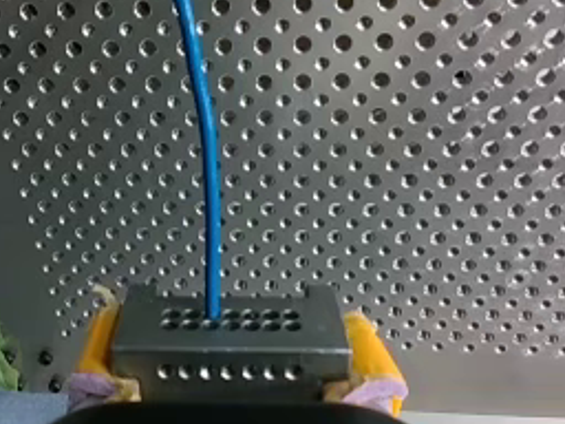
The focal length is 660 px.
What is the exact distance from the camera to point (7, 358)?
485 mm

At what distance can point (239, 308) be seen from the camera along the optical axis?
4.90 inches

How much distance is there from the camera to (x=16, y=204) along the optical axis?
0.405 metres

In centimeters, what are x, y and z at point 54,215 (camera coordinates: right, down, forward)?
(-14.4, 0.2, 40.9)

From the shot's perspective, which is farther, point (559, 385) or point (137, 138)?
point (559, 385)

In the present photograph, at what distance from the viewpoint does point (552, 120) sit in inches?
14.24

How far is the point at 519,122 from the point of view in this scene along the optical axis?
36.3cm

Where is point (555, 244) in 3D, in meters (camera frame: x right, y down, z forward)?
(0.158, 0.019, 0.405)

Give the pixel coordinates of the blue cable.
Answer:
(206, 149)

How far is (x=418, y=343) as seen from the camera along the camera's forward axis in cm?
45.7

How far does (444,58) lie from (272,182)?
114mm

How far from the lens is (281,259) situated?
421 mm

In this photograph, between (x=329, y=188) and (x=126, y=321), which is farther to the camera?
(x=329, y=188)

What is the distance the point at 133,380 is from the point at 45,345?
0.400 meters

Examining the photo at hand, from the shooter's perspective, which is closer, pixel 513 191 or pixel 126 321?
pixel 126 321

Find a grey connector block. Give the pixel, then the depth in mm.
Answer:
(228, 345), 114 mm

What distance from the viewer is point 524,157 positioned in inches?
14.73

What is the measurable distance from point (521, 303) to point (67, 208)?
0.957 ft

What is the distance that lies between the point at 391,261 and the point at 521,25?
0.154m
